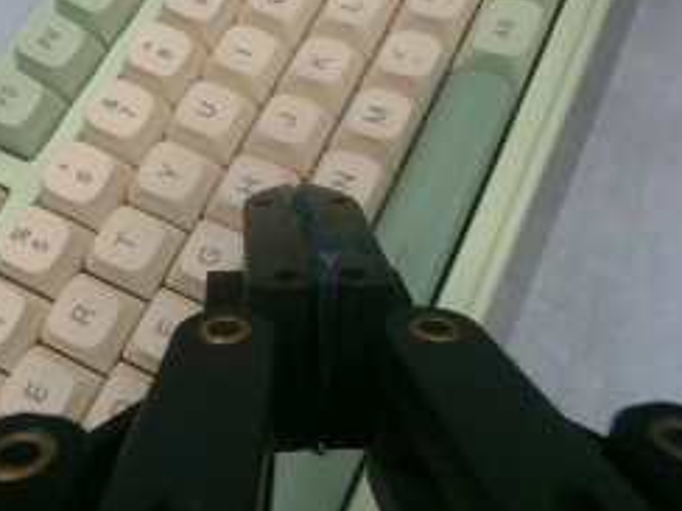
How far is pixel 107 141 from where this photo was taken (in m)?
0.139

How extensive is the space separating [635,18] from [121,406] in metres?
0.180

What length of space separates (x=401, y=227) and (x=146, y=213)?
0.190 ft

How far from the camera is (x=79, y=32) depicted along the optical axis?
148mm

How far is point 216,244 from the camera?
0.431 ft

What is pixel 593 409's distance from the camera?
0.479 ft

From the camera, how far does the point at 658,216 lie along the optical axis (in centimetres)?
16.6

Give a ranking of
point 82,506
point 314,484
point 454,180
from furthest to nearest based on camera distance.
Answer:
point 454,180
point 314,484
point 82,506

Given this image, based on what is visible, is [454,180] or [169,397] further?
[454,180]

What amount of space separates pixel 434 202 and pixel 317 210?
0.127 ft

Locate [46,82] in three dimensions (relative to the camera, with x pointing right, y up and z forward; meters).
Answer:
(-0.074, 0.044, 0.146)

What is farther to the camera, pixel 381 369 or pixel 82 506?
pixel 381 369

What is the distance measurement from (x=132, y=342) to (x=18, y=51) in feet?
0.265

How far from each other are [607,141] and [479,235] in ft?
0.195

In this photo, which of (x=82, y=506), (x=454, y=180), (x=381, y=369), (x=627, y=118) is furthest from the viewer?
(x=627, y=118)

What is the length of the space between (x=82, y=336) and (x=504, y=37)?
0.396ft

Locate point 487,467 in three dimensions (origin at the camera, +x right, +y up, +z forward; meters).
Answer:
(0.014, -0.020, 0.058)

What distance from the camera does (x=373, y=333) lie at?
0.280ft

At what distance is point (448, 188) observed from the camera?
13.8 cm

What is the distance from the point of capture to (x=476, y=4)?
6.44 inches

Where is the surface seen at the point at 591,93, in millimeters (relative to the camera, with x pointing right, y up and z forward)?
(69, 45, 182)

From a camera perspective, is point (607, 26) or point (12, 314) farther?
point (607, 26)

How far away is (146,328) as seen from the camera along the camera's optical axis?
4.89 inches
